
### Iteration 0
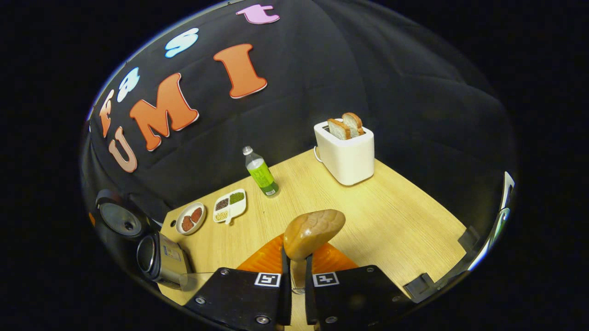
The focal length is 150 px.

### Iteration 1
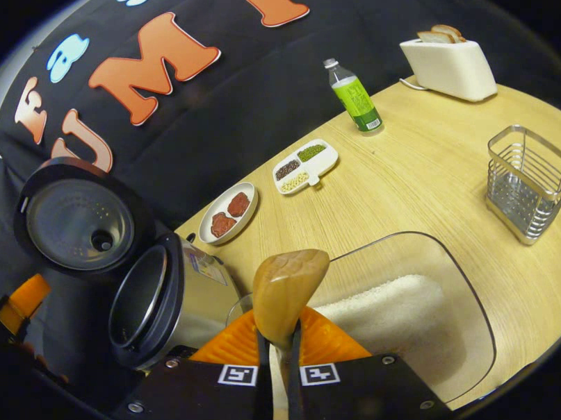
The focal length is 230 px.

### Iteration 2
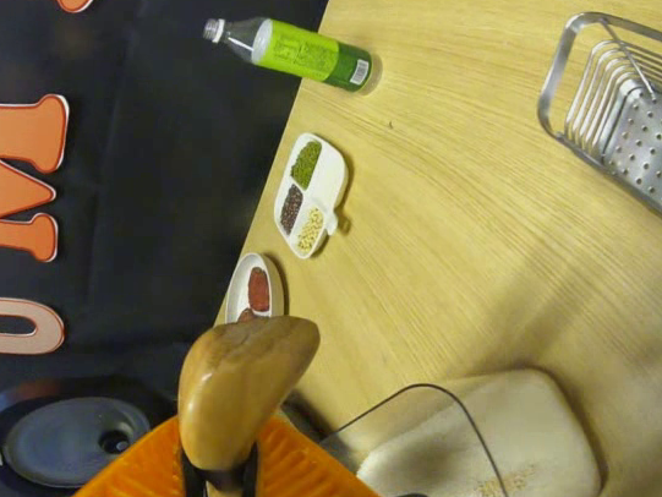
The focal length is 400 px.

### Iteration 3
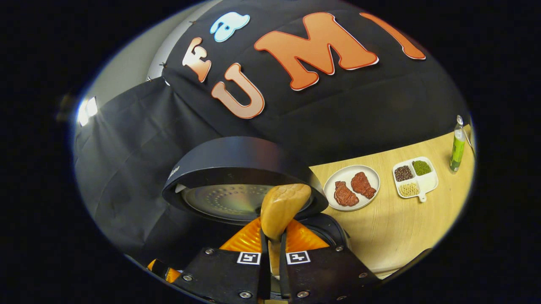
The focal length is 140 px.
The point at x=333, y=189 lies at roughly 44.7 centimetres from the camera.
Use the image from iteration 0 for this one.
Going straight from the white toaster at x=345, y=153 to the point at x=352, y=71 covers 58.3 centimetres.
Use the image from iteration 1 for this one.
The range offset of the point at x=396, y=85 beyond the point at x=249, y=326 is 42.9 centimetres.
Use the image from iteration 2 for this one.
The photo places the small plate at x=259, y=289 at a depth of 65.9 centimetres.
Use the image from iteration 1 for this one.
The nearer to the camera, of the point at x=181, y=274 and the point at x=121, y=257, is the point at x=181, y=274.
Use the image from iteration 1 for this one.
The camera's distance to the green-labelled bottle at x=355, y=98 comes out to 37.3 centimetres.
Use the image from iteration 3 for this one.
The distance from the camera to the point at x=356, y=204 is 33.1 centimetres.
